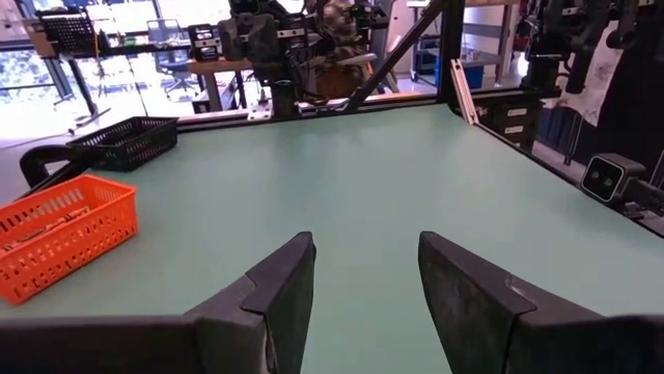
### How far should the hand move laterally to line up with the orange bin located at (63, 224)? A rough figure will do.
Left by 284 millimetres

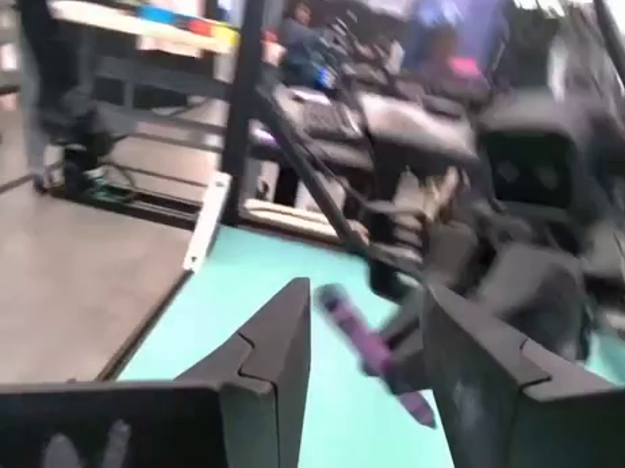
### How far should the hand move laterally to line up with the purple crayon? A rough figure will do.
Left by 10 millimetres

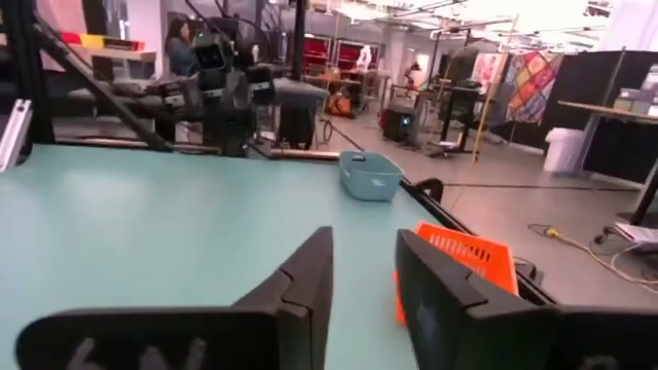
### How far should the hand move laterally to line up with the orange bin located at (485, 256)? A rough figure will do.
Right by 180 millimetres

